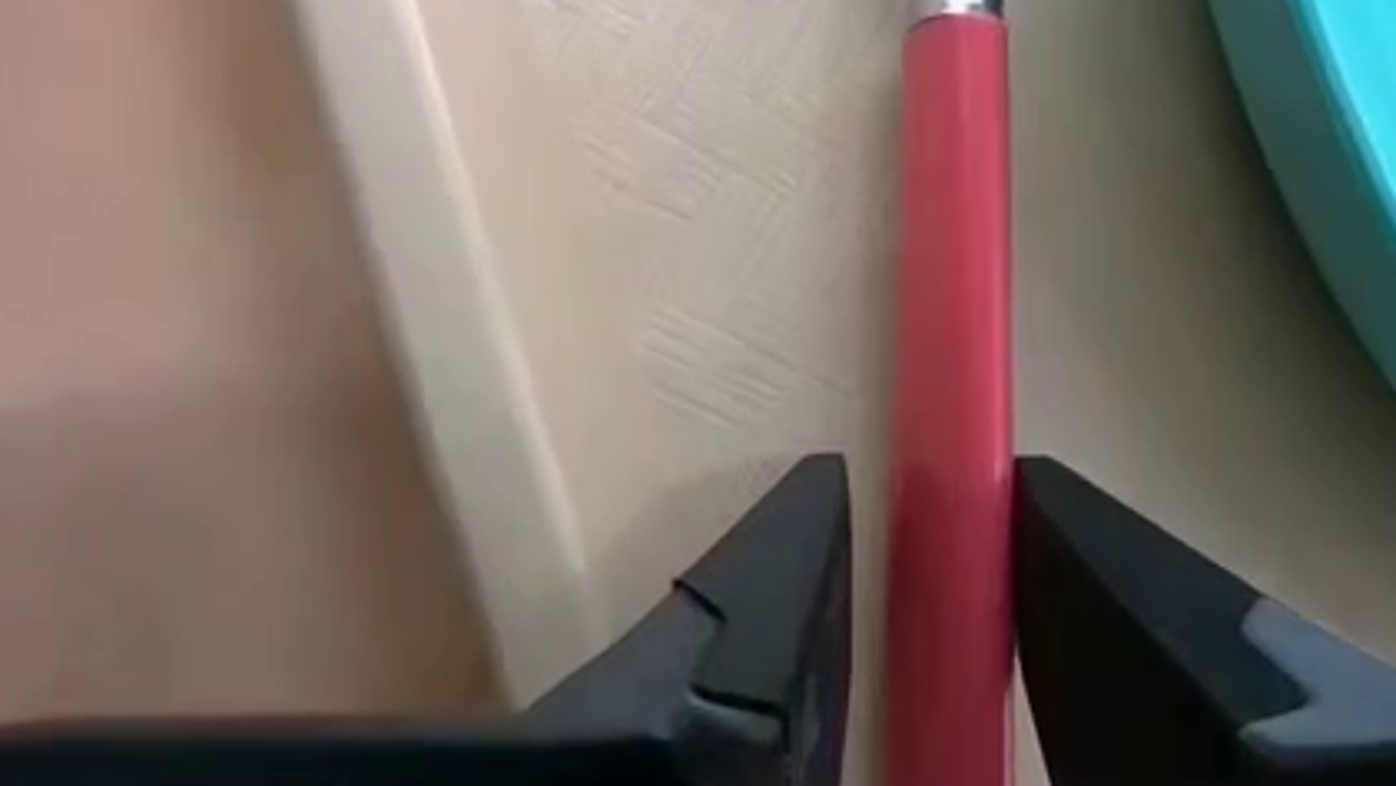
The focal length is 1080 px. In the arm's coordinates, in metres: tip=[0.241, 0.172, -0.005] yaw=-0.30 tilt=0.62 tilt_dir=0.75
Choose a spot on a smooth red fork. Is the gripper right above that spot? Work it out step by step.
Smooth red fork: pixel (950, 316)
Where the gripper would land: (955, 511)
Error right in the image ≈ -0.004 m
Error up in the image ≈ 0.019 m
Image right, in the arm's axes = (cos(yaw), sin(yaw)) = (cos(-0.30), sin(-0.30)) = (0.955, -0.296)
Image up, in the arm's axes = (-sin(yaw), cos(yaw)) = (0.296, 0.955)
Move = error right * image right + error up * image up = -0.004 * (0.955, -0.296) + 0.019 * (0.296, 0.955) = (0.002, 0.019) m
New position = tip + move = (0.241, 0.172) + (0.002, 0.019) = (0.243, 0.191) m
Length of the move = sqrt(0.002^2 + 0.019^2) = 0.019 m
Lined up (within 0.02 m)? 0.019 < 0.02, so yes
